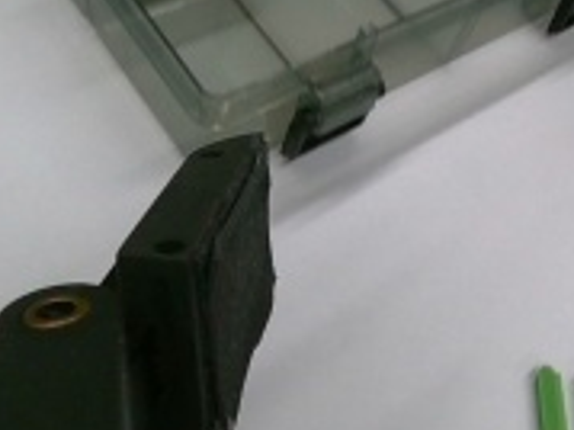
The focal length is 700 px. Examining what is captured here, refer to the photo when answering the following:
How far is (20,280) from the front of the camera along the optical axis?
17.8 cm

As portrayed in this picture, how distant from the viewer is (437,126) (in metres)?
0.22

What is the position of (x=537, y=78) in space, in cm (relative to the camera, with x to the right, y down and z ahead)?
(9.0, -4.9, 23.8)

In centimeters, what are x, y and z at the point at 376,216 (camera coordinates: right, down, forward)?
(2.7, 0.0, 20.2)

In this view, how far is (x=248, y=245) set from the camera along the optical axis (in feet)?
0.31

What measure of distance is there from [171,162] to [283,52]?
0.05m

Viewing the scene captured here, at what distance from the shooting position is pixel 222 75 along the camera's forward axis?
0.22 meters

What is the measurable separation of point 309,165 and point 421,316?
5.5 cm

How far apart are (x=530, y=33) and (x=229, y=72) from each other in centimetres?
11.5

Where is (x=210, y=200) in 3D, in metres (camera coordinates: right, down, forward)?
(-0.009, -0.002, 0.087)

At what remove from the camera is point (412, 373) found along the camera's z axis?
0.18 meters

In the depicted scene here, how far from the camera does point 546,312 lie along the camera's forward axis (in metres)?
0.19

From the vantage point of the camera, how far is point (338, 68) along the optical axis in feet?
0.59

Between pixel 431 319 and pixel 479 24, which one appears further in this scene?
pixel 479 24

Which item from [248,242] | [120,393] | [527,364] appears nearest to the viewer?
[120,393]

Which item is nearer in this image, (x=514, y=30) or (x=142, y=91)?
(x=142, y=91)

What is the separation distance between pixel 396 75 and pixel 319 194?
1.81 inches

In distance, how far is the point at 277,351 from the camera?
7.04 inches

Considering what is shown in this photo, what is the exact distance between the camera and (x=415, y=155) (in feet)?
0.70

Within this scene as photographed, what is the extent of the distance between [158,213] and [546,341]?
14.2 cm

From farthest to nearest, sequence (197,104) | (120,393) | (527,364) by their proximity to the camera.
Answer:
(527,364)
(197,104)
(120,393)
